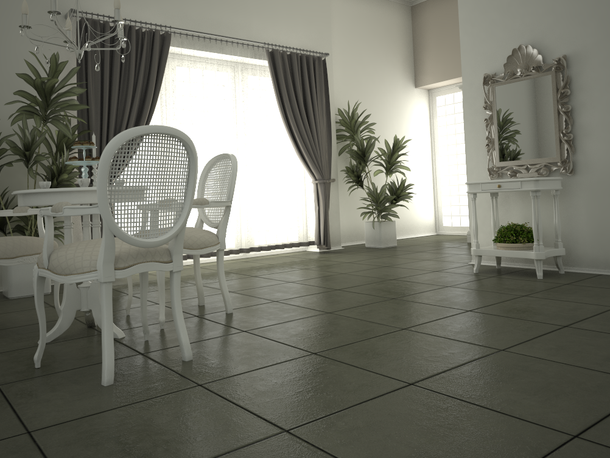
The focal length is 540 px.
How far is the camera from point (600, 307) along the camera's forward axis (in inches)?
127

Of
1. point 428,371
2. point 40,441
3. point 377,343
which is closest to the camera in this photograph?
point 40,441

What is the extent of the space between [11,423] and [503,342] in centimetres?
206

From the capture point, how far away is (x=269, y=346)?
2721mm

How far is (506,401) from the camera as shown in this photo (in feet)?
6.20

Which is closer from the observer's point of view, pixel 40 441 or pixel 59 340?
pixel 40 441

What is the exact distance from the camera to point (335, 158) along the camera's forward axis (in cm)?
745

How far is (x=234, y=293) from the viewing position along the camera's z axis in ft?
14.1

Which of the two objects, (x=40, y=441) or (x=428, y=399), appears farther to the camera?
(x=428, y=399)

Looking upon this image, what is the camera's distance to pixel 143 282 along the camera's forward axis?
9.52 ft

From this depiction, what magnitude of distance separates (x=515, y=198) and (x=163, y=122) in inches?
145

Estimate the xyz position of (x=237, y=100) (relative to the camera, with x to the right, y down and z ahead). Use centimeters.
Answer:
(-82, -156, 642)

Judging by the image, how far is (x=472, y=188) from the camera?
15.4ft

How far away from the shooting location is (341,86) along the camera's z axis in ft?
25.9

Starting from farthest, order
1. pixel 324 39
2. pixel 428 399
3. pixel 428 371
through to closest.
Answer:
pixel 324 39, pixel 428 371, pixel 428 399

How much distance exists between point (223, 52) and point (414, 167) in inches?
157

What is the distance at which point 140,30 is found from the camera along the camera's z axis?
550 centimetres

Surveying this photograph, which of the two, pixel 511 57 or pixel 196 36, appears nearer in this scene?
pixel 511 57

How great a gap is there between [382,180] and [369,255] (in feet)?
7.38

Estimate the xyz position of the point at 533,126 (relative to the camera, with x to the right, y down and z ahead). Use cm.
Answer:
(202, -90, 469)

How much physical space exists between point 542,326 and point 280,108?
4494 mm

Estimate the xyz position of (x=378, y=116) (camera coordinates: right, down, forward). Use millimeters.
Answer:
(1172, -1787, 8388)

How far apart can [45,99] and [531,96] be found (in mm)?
4213
